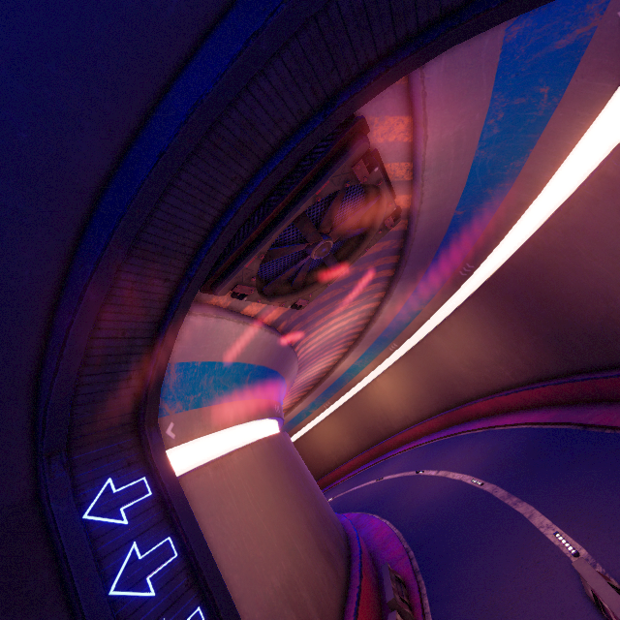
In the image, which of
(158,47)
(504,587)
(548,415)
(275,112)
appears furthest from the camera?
(548,415)

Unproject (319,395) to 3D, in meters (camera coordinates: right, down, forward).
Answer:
(1.24, 11.55, 41.75)

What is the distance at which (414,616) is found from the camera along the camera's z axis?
1019 cm

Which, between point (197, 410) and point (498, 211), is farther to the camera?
point (498, 211)

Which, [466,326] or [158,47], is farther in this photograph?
[466,326]

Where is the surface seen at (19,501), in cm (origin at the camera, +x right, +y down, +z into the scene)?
(-512, 338, 547)

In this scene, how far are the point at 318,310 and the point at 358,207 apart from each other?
847 cm

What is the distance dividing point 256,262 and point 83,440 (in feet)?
18.3

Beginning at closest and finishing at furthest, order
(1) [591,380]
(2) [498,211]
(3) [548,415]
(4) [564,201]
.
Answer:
(4) [564,201] < (2) [498,211] < (1) [591,380] < (3) [548,415]

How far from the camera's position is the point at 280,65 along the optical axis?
5.17 meters

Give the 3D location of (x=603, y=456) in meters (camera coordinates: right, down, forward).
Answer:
(10.71, 5.36, 11.33)

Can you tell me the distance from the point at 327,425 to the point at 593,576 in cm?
3891

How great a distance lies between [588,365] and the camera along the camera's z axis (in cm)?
1471

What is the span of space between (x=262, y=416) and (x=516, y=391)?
16584 millimetres

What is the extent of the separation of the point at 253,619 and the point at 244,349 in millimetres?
7676

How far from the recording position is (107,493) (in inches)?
256

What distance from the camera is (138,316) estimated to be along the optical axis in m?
7.08

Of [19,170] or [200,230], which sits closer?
[19,170]

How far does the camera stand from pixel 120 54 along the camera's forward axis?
4.41 m

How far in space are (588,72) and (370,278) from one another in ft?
42.7

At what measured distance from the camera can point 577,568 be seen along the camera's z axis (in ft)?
23.2

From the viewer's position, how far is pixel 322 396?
138 feet

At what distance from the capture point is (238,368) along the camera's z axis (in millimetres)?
12383
